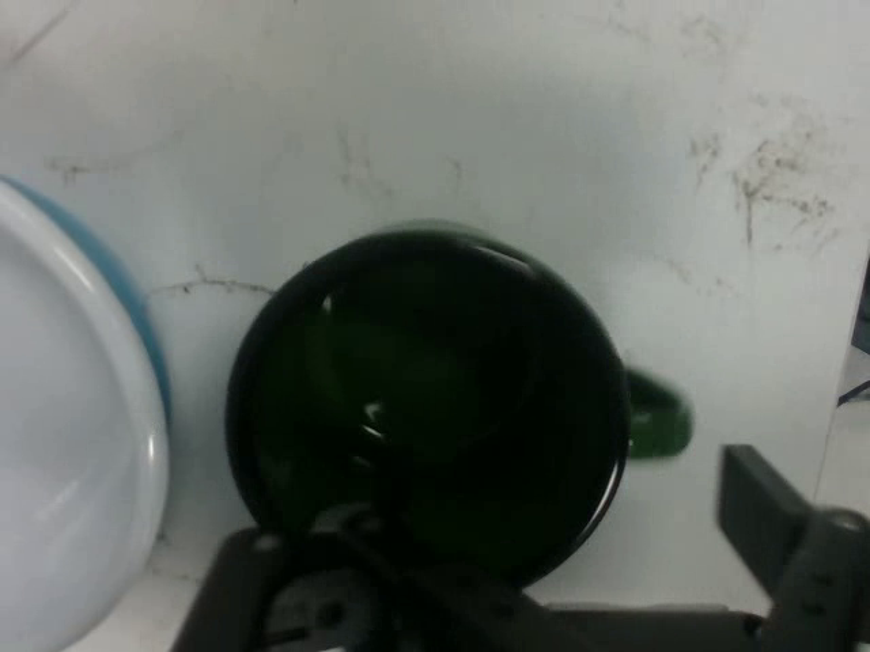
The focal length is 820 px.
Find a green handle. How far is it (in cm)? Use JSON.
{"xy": [658, 414], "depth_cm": 27.2}
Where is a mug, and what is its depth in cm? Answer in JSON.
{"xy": [435, 395], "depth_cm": 24.6}
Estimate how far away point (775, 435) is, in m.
0.27
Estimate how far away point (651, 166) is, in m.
0.25
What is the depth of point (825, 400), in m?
0.27
